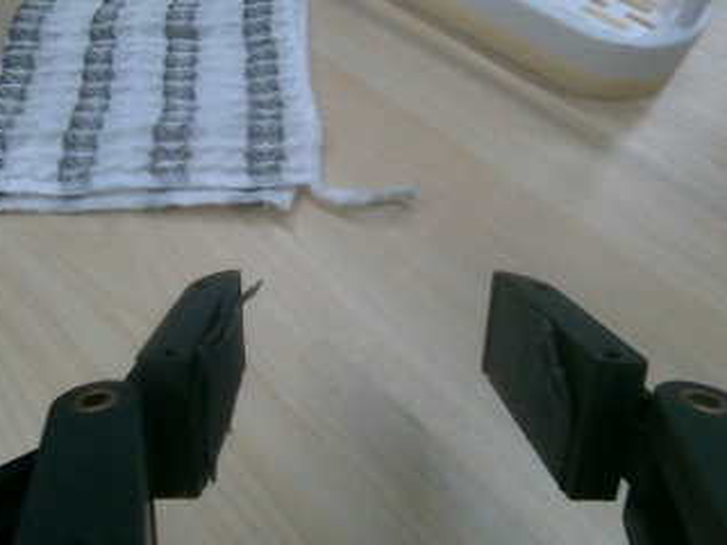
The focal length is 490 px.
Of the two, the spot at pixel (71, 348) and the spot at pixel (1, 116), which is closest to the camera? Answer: The spot at pixel (71, 348)
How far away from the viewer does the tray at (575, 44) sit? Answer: About 19.9 cm
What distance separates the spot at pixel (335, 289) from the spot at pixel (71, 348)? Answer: About 8.4 cm
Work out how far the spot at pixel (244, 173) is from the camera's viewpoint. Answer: About 17.9 cm
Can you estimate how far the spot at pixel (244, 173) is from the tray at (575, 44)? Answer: About 13.8 cm
